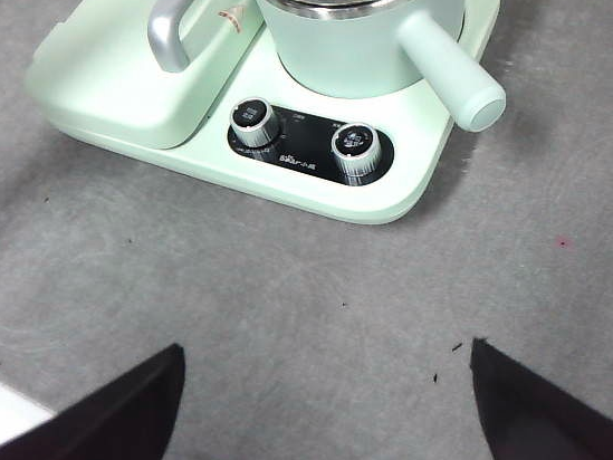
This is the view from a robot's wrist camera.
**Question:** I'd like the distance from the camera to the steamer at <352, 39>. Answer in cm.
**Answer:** 33.6

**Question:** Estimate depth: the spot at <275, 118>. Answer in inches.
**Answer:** 15.1

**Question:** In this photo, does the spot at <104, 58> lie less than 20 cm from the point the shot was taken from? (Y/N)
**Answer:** N.

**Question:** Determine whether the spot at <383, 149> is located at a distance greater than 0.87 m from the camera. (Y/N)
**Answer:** N.

